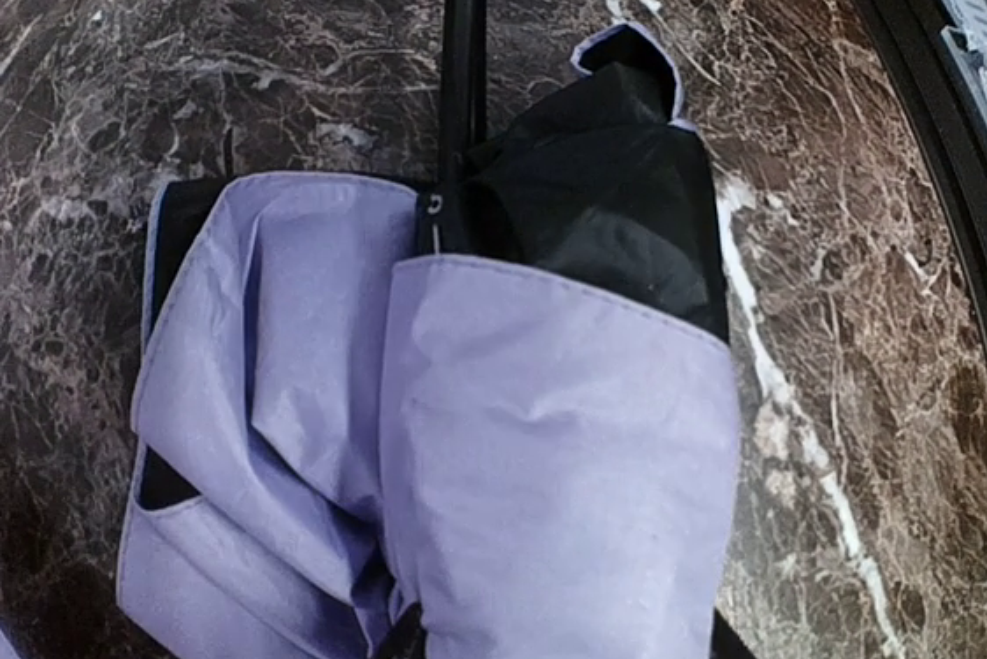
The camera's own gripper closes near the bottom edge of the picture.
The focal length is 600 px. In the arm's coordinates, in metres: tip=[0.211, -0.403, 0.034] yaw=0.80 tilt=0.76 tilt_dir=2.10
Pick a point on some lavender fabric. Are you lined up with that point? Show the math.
Lavender fabric: pixel (545, 482)
Where the gripper would land if it went straight down: (562, 627)
Gap right in the picture ~ -0.010 m
Gap up in the picture ~ 0.026 m
Picture right, in the arm's axes = (cos(yaw), sin(yaw)) = (cos(0.80), sin(0.80)) = (0.697, 0.717)
Picture up, in the arm's axes = (-sin(yaw), cos(yaw)) = (-0.717, 0.697)
Move = gap right * picture right + gap up * picture up = -0.010 * (0.697, 0.717) + 0.026 * (-0.717, 0.697) = (-0.026, 0.011) m
Goal = tip + move = (0.211, -0.403) + (-0.026, 0.011) = (0.185, -0.392) m
Distance to move = sqrt((-0.026)**2 + 0.011**2) = 0.028 m
Lined up (within 0.02 m)? 0.028 >= 0.02, so no
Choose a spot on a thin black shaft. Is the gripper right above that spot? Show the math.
Thin black shaft: pixel (462, 43)
Where the gripper would land if it went straight down: (562, 627)
Gap right in the picture ~ -0.019 m
Gap up in the picture ~ 0.142 m
Picture right, in the arm's axes = (cos(yaw), sin(yaw)) = (cos(0.80), sin(0.80)) = (0.697, 0.717)
Picture up, in the arm's axes = (-sin(yaw), cos(yaw)) = (-0.717, 0.697)
Move = gap right * picture right + gap up * picture up = -0.019 * (0.697, 0.717) + 0.142 * (-0.717, 0.697) = (-0.115, 0.085) m
Goal = tip + move = (0.211, -0.403) + (-0.115, 0.085) = (0.096, -0.318) m
Distance to move = sqrt((-0.115)**2 + 0.085**2) = 0.143 m
Lined up (within 0.02 m)? 0.143 >= 0.02, so no
